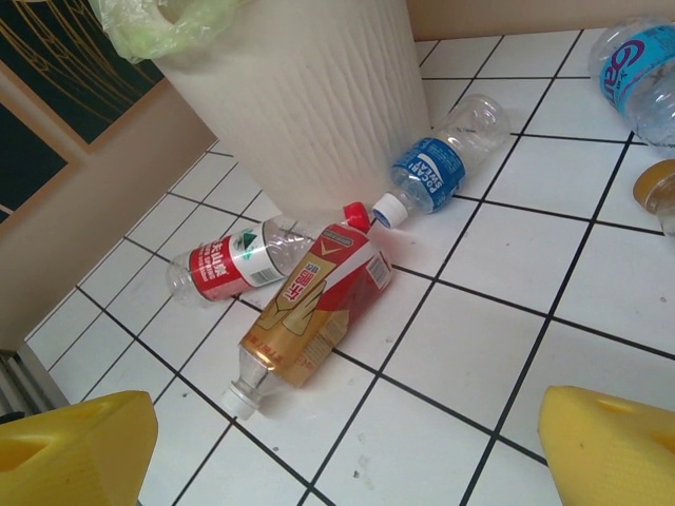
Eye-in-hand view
Input: Where does the bottle near (x=427, y=174) sit laterally compared with the fingertips (inches)? Round it. Leave out the unit. Positive means right.
Output: 3
Input: How much reach is still needed along the approach axis to get level with the bottle near (x=427, y=174) (inches)? Round it. Leave out the unit.
Output: 12
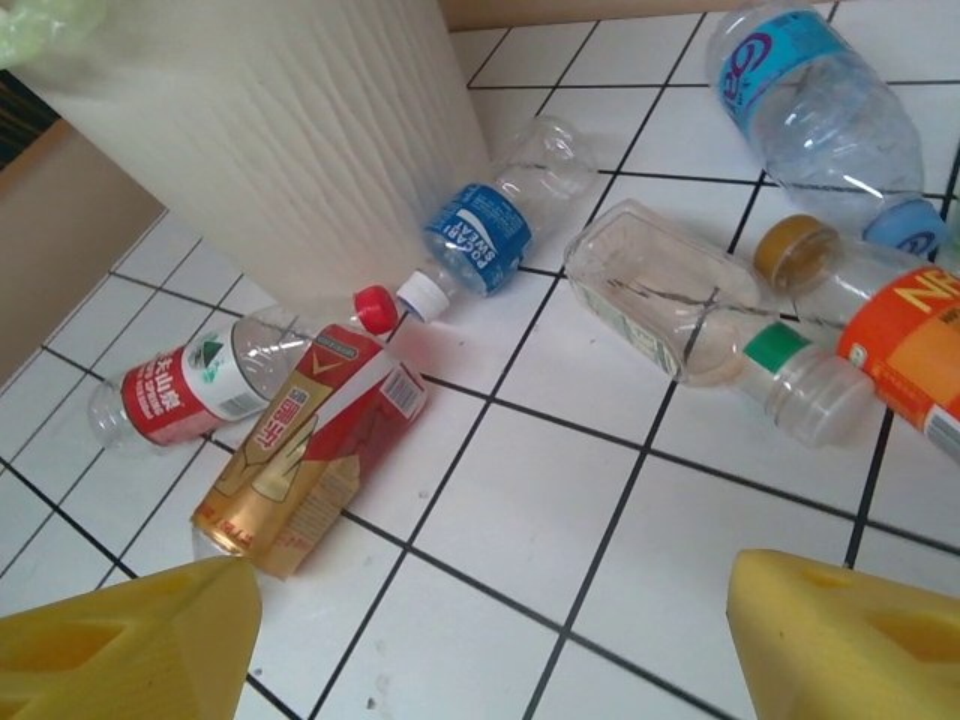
Input: Where does the orange-filled bottle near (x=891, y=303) sit laterally compared with the fingertips (inches)? Round it. Leave out the unit. Positive means right.
Output: 7
Input: How much reach is still needed along the approach axis to get level with the orange-filled bottle (inches)? Round it. Leave out the unit.
Output: 6
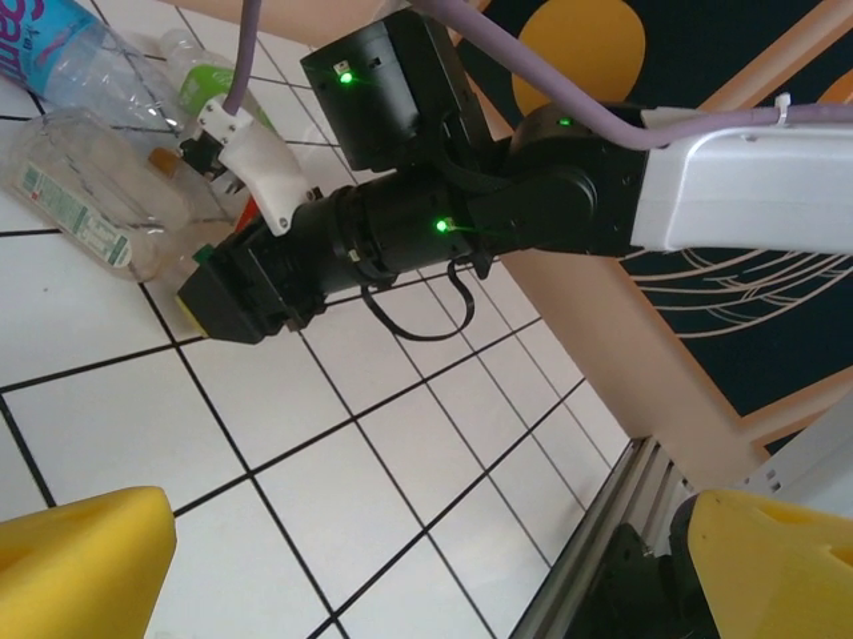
Input: Where does the bottle near (x=60, y=52) sit laterally compared with the fingertips (inches)? Round it. Leave out the unit. Use signs: + is right.
Output: -10
Input: How much reach is still needed along the approach axis to get level with the bottle near (x=60, y=52) (inches)? Round it. Leave out the unit.
Output: 13
